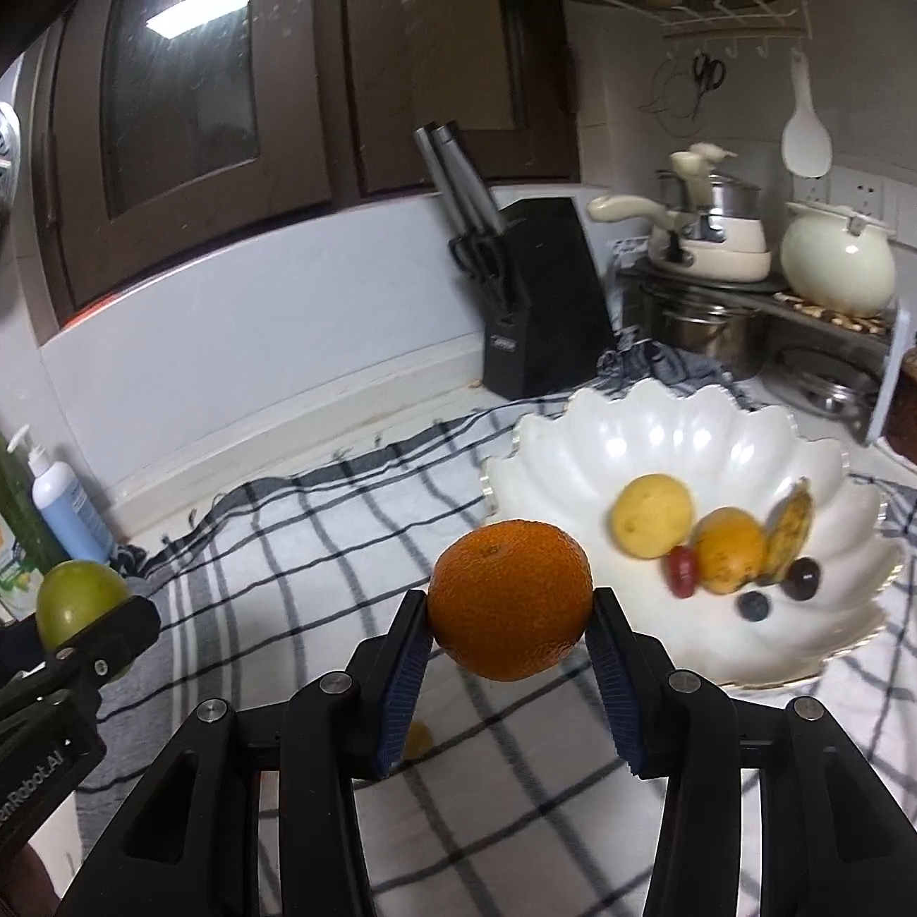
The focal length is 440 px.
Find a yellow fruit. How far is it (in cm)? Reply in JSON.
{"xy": [652, 513], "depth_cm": 25.9}
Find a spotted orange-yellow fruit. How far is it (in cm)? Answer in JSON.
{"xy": [511, 587], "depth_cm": 10.1}
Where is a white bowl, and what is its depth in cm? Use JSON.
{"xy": [570, 466], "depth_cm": 34.8}
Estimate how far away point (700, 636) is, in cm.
23.7
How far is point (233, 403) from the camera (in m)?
0.41
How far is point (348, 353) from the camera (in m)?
0.46
